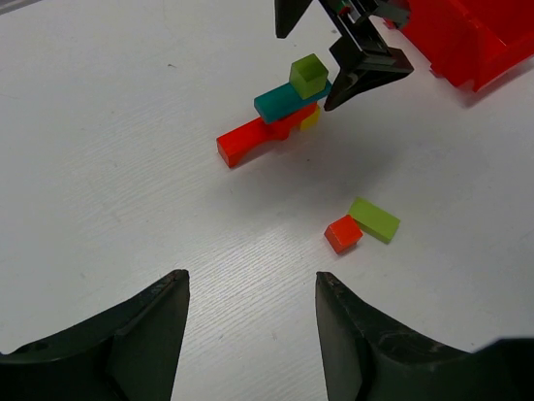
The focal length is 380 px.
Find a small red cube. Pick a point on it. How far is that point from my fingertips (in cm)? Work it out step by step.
Where the fingertips would meet: at (250, 279), depth ≈ 14.9 cm
Small red cube: at (343, 234), depth ≈ 36.1 cm
Ahead = object depth - fingertip depth = 36.1 - 14.9 = 21.2 cm
Right of the fingertips ≈ 8.1 cm
Down from the fingertips ≈ -1.9 cm
Distance = sqrt(ahead^2 + right^2 + down^2) = sqrt(21.2^2 + 8.1^2 + (-1.9)^2) = 22.8 cm
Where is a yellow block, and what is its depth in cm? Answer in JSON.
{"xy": [310, 118], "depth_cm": 41.1}
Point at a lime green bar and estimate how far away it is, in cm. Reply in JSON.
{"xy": [374, 218], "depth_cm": 38.1}
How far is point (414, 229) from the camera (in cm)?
39.1
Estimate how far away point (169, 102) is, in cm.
42.8
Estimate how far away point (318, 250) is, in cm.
38.0
